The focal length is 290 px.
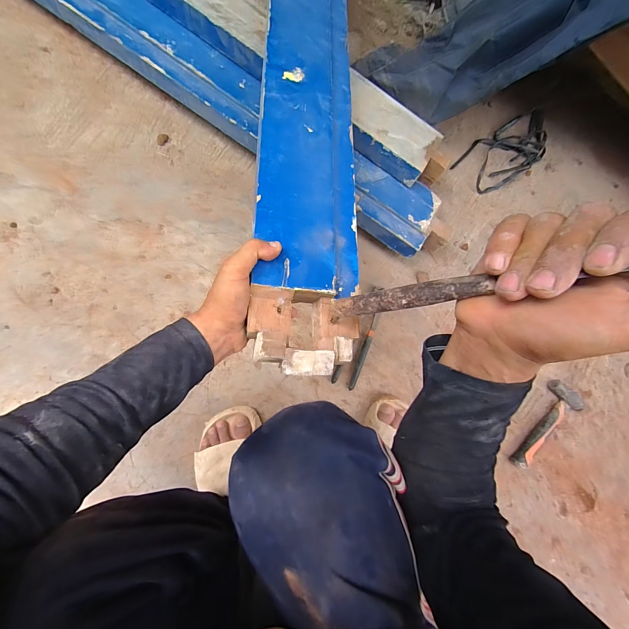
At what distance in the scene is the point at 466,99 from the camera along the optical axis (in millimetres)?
557

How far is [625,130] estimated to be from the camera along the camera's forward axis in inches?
25.88

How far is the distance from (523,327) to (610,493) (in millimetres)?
858

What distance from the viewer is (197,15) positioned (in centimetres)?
53.7

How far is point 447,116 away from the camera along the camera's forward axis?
0.586 m

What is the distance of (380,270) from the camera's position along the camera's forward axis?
0.644 metres

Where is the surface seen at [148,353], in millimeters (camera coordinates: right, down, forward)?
(-154, 36, 271)

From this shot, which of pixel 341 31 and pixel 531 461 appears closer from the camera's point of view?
pixel 341 31

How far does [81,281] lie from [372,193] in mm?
598

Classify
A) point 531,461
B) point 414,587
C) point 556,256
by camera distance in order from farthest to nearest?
point 531,461, point 414,587, point 556,256

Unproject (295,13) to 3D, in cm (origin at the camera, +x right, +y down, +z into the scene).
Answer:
(-3.0, -47.9, 46.6)

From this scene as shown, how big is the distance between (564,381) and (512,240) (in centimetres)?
68.3

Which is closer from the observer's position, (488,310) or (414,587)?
(488,310)

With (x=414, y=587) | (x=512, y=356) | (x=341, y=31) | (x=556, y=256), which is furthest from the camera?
(x=341, y=31)

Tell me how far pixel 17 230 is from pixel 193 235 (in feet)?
1.095

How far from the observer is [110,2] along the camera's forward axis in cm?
54.7

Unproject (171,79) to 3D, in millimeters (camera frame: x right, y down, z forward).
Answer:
(-268, -440, 548)

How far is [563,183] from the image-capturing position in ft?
2.274

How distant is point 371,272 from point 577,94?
60.6 cm

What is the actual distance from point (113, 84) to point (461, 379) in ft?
2.750

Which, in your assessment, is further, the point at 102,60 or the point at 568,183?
the point at 568,183

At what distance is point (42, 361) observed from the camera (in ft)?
1.866

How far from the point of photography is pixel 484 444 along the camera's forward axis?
249mm
